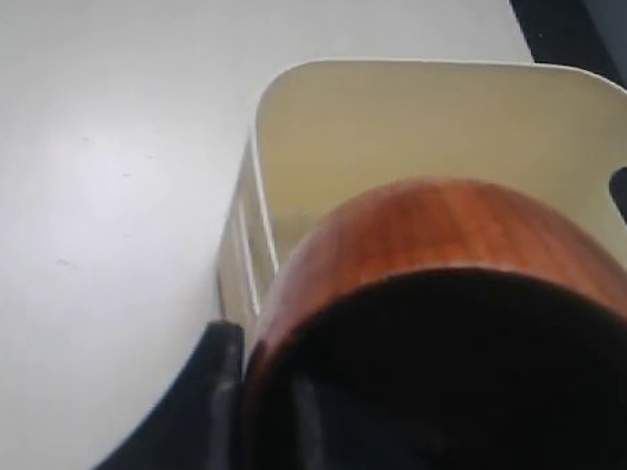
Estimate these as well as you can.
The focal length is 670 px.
### Tell me how far into the scene the wooden cup seen at (x=447, y=245) sits, measured from the camera. (in mm) Use a full sentence.
The wooden cup seen at (x=447, y=245) is at a depth of 98 mm.

### Quick one: the spot at pixel (x=468, y=118) nearer the lens than the spot at pixel (x=430, y=225)? Answer yes or no.
No

### How do the spot at pixel (x=84, y=144) and the spot at pixel (x=225, y=330) compare, which is closer to the camera? Use a full sentence.
When the spot at pixel (x=84, y=144) and the spot at pixel (x=225, y=330) are compared by distance to the camera, the closer is the spot at pixel (x=225, y=330).

### How much larger is the depth of the spot at pixel (x=69, y=66) than that of the spot at pixel (x=519, y=206) (mm)? Use a full sentence.
The spot at pixel (x=69, y=66) sits deeper in the scene than the spot at pixel (x=519, y=206), by 366 mm.

### Give me the range from the camera to the spot at pixel (x=430, y=274). (in mm) Use a full sentence.
The camera depth at the spot at pixel (x=430, y=274) is 93 mm.

